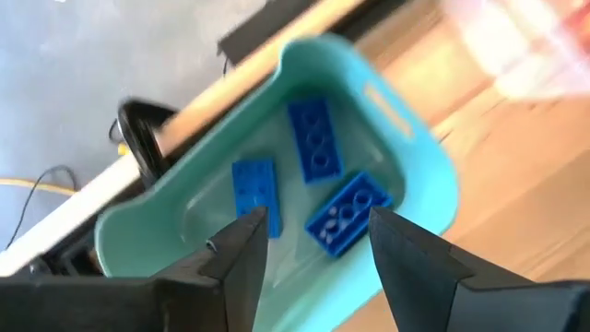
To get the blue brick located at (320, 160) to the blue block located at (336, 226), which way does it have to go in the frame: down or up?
Down.

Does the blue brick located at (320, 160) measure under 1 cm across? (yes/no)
No.

